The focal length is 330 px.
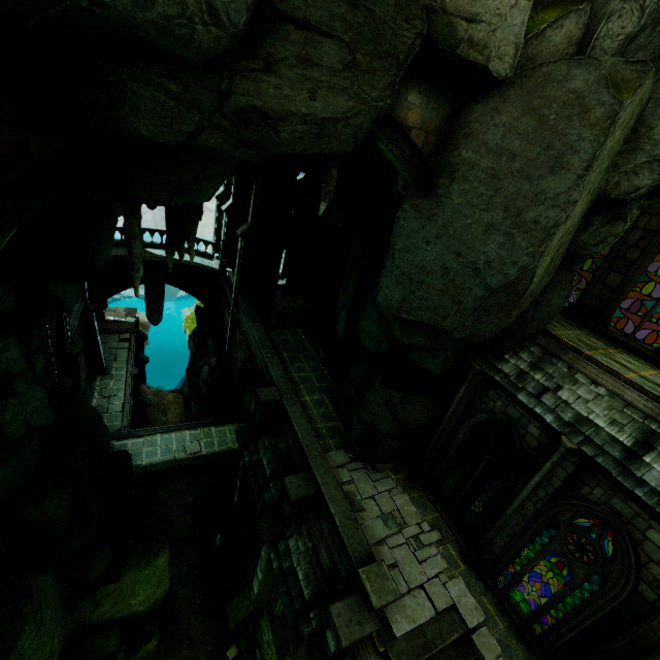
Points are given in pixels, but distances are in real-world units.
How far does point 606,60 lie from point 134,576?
20472 millimetres

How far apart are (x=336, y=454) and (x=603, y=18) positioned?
14.0 meters

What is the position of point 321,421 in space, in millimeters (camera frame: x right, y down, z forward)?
(-399, 4153, 15016)

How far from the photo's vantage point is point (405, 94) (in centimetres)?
650

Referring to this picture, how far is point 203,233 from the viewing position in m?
74.3

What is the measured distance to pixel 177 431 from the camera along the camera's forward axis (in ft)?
68.4

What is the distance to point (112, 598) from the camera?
12477 mm

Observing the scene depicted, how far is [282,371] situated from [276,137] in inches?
464

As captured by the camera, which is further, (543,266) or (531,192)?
(543,266)

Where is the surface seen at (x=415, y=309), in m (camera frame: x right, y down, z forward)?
(2.45, -0.58, 9.49)

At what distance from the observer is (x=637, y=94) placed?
590 cm

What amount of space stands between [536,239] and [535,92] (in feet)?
9.21

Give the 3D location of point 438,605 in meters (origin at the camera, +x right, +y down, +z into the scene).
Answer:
(3.19, 8.08, 9.66)

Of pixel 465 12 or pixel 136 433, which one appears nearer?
pixel 465 12

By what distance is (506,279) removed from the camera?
7.71 meters

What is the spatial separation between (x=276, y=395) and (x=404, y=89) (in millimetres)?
11892

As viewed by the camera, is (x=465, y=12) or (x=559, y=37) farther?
(x=559, y=37)

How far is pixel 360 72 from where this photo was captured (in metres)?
5.71

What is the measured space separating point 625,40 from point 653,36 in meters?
0.62

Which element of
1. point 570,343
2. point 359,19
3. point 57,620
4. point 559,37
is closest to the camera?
point 359,19

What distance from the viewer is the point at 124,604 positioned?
1278 cm

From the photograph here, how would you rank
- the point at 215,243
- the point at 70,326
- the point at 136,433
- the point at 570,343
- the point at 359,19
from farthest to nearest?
1. the point at 215,243
2. the point at 136,433
3. the point at 70,326
4. the point at 570,343
5. the point at 359,19

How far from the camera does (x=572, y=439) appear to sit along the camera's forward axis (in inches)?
332
